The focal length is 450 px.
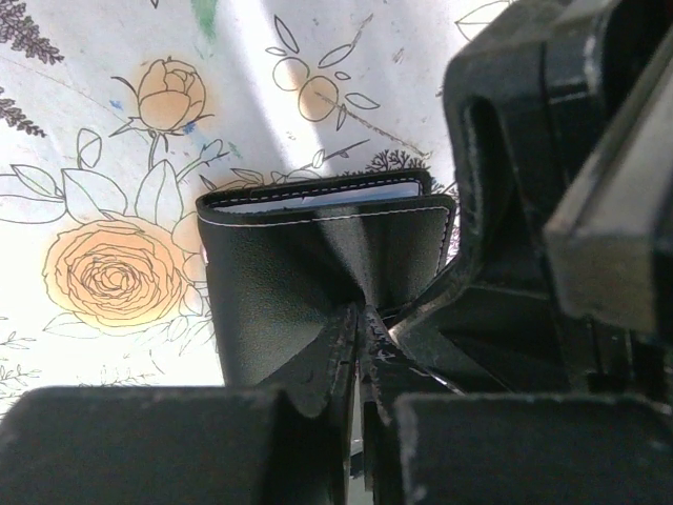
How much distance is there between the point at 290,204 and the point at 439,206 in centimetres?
4.5

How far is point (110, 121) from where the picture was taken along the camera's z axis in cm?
12.0

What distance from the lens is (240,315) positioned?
0.140 meters

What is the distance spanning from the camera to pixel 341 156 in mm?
139

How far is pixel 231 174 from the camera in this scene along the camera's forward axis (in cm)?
13.4

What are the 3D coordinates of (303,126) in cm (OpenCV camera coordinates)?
(-0.9, -3.6, 13.2)

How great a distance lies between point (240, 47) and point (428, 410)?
0.112 m

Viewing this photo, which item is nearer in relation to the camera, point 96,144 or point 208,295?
point 96,144

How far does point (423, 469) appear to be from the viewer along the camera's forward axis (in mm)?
30

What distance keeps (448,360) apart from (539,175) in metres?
0.089

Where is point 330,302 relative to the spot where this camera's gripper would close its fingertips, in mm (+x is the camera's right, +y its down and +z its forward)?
(-8, -4, -5)

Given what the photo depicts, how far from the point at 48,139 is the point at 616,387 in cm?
13.5

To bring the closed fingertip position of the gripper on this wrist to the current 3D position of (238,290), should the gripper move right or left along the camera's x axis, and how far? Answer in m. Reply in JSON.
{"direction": "left", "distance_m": 0.035}

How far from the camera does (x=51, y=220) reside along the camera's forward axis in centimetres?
12.8

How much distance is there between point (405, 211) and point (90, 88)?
88 mm

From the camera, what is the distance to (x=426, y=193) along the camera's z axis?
14.7 cm

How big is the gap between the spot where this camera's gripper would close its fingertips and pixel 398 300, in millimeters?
15

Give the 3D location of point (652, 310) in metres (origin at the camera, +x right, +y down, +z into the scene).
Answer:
(0.021, 0.004, 0.029)

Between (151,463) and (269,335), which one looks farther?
(269,335)

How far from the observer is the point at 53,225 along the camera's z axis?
129 mm

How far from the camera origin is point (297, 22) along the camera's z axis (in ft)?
0.389

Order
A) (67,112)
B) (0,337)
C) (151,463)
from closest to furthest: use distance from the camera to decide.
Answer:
(151,463) < (67,112) < (0,337)

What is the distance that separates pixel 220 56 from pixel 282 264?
0.058 meters

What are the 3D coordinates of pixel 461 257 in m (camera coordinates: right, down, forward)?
(0.020, 0.001, 0.073)

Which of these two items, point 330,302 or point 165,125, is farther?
point 330,302

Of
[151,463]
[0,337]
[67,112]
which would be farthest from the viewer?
[0,337]
